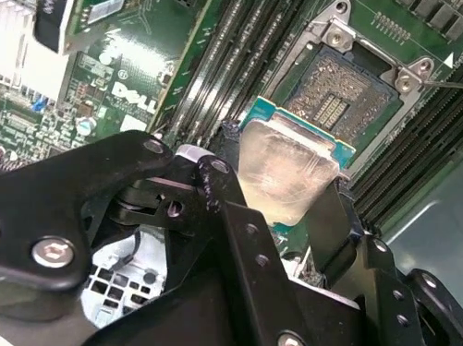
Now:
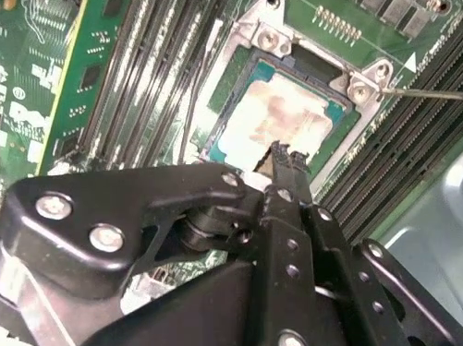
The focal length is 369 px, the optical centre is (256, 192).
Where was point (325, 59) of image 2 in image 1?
[379, 55]
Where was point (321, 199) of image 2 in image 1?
[362, 174]
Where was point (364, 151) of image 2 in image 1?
[403, 134]
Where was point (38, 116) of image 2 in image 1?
[135, 94]
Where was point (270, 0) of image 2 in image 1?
[339, 5]
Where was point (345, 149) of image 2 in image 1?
[387, 132]
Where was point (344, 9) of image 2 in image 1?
[398, 15]
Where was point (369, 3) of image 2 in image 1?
[419, 10]
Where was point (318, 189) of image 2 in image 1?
[361, 165]
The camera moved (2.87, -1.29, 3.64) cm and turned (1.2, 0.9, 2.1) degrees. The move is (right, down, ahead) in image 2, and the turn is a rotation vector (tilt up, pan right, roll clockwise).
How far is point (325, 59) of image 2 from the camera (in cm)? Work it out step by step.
Match in image 1: (379, 55)
Lens distortion: small
Corrected for the turn = (379, 55) rotated by (-1.2, -0.9, -2.1) degrees = (367, 60)
Parallax in x = 367 − 325 = 42 px
Pixels from centre = 367 − 256 = 111 px
Depth = (focal length × move right − pixels from centre × move ahead) ÷ parallax = (369 × 2.87 − 111 × 3.64) ÷ 42 = (1059.03 − 404.04) ÷ 42 = 654.99 ÷ 42 = 15.6 cm
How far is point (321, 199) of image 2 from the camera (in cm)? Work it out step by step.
Match in image 1: (362, 174)
Lens distortion: small
Corrected for the turn = (362, 174) rotated by (-1.2, -0.9, -2.1) degrees = (355, 178)
Parallax in x = 355 − 321 = 34 px
Pixels from centre = 355 − 256 = 99 px
Depth = (focal length × move right − pixels from centre × move ahead) ÷ parallax = (369 × 2.87 − 99 × 3.64) ÷ 34 = (1059.03 − 360.36) ÷ 34 = 698.67 ÷ 34 = 20.5 cm
